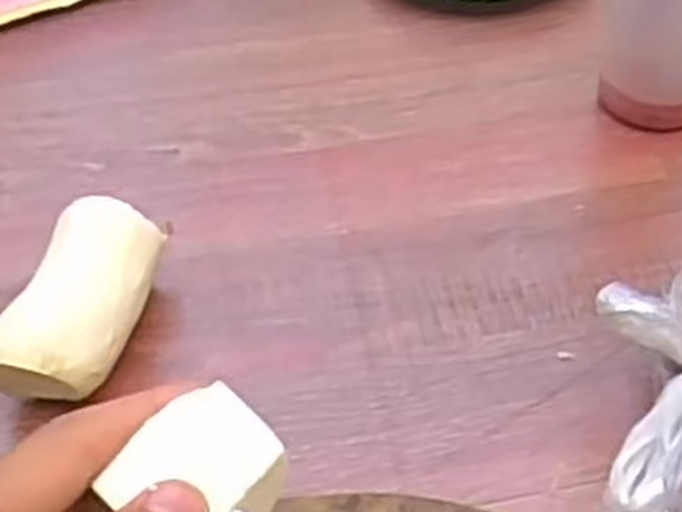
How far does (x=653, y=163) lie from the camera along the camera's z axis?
17.28 inches

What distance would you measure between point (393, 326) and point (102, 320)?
9.8 cm

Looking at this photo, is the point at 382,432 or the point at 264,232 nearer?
the point at 382,432

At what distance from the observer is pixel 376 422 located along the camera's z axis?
356 mm

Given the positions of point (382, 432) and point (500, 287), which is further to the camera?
point (500, 287)

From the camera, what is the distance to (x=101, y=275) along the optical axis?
363mm

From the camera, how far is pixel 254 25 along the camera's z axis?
0.52 m

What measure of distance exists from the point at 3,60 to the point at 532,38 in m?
0.24

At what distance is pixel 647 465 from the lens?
29.3 centimetres

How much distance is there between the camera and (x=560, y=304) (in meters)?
0.39

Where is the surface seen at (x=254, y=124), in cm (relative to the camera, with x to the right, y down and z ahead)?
(-3.6, -5.5, 46.7)

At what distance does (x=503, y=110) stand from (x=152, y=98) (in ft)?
0.49

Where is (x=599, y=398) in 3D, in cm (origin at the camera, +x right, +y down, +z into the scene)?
(8.3, 4.6, 35.5)

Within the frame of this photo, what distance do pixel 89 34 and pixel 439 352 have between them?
248 mm

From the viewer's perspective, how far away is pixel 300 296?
39.7 cm

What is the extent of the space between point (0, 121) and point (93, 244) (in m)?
0.14

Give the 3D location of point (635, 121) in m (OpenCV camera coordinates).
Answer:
(0.122, -0.056, 0.452)

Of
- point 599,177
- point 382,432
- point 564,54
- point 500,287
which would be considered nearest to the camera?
point 382,432

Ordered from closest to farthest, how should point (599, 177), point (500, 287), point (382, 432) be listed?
point (382, 432) → point (500, 287) → point (599, 177)

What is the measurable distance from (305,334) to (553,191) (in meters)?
0.12

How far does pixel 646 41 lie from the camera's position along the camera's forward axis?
17.01 inches

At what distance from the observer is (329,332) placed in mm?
383

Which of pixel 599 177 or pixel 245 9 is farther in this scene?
pixel 245 9
